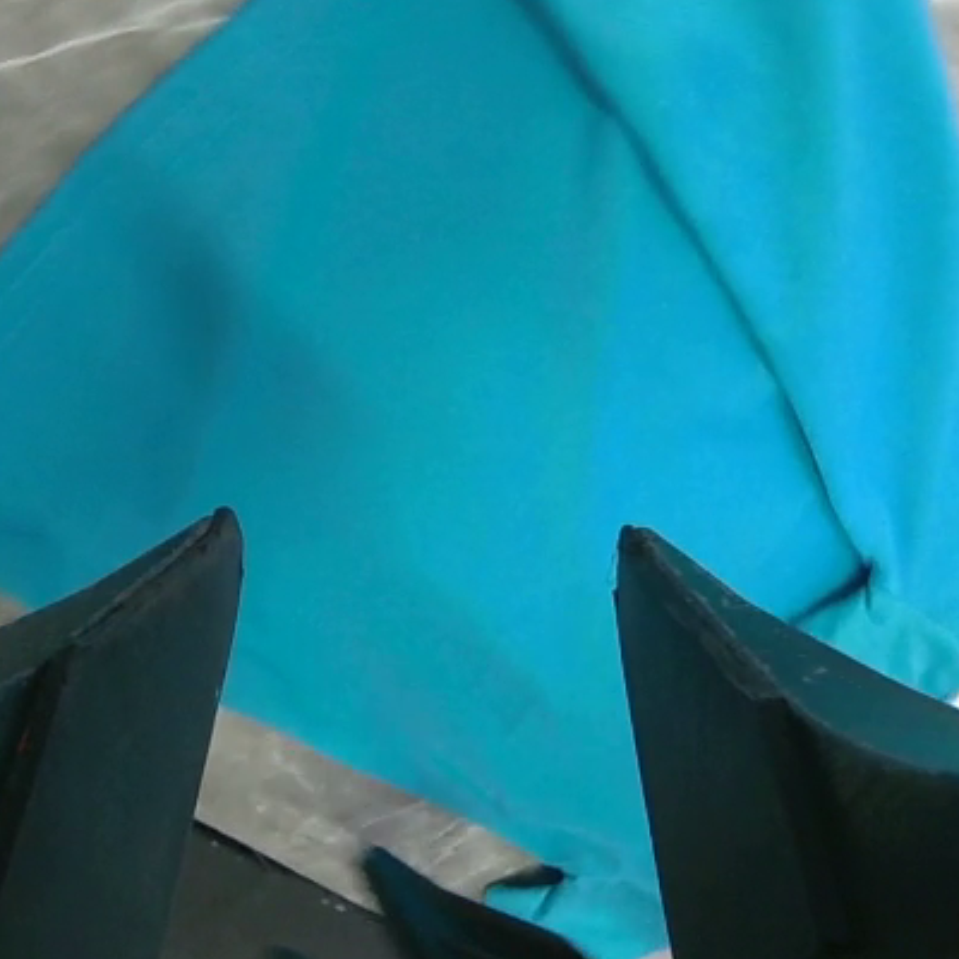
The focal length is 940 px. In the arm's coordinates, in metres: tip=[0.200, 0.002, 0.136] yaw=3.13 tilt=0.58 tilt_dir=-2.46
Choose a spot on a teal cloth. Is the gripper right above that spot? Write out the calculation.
Teal cloth: pixel (550, 226)
Going straight down, the gripper lands at: (227, 279)
Offset right in the image ≈ 0.097 m
Offset up in the image ≈ 0.002 m
Image right, in the arm's axes = (cos(yaw), sin(yaw)) = (cos(3.13), sin(3.13)) = (-1.000, 0.012)
Image up, in the arm's axes = (-sin(yaw), cos(yaw)) = (-0.012, -1.000)
Move = offset right × image right + offset up × image up = 0.097 × (-1.000, 0.012) + 0.002 × (-0.012, -1.000) = (-0.097, -0.001) m
Goal = tip + move = (0.200, 0.002) + (-0.097, -0.001) = (0.103, 0.001) m
Distance to move = √((-0.097)² + (-0.001)²) = 0.097 m
Lined up (within 0.02 m)? 0.097 ≥ 0.02, so no
